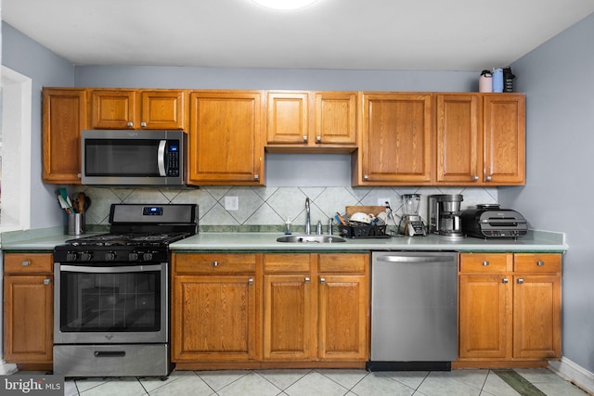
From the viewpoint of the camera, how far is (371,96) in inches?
109

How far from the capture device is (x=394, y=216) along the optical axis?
3.11 metres

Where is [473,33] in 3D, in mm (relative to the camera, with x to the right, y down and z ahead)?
(1300, -1208, 2488)

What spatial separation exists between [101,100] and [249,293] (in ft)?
6.34

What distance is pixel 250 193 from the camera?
10.1ft

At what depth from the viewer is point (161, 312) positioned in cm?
236

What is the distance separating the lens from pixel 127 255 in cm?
233

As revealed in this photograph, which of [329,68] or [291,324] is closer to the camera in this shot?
[291,324]

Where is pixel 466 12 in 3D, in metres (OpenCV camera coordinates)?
(1.12, -1.23, 2.24)

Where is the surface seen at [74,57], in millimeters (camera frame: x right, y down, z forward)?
(-1898, -1205, 2889)

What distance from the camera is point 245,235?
116 inches

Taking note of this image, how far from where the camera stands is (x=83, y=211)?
2.94 m

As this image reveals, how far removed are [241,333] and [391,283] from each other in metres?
1.12

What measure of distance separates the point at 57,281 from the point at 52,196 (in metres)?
0.85

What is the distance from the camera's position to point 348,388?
7.43ft

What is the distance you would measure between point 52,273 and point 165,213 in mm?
909

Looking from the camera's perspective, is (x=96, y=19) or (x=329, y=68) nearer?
(x=96, y=19)

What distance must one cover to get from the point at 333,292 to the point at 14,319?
224cm

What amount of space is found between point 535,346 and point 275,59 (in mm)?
2985

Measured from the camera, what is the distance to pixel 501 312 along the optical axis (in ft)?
7.98

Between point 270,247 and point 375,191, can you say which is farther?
point 375,191
